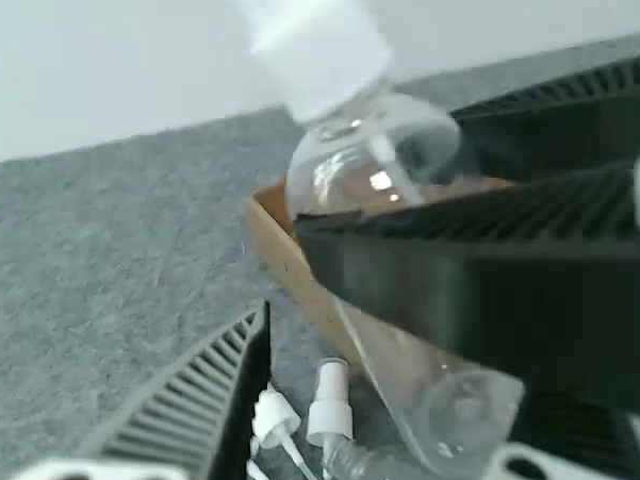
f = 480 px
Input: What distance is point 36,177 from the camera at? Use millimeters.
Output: 494 millimeters
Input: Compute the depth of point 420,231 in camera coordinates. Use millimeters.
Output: 72 millimeters
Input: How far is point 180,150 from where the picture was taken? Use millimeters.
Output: 516 millimeters
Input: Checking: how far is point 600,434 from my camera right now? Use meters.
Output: 0.079 meters
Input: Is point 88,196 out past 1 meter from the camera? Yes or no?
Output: no
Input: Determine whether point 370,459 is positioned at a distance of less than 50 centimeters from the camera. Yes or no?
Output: yes
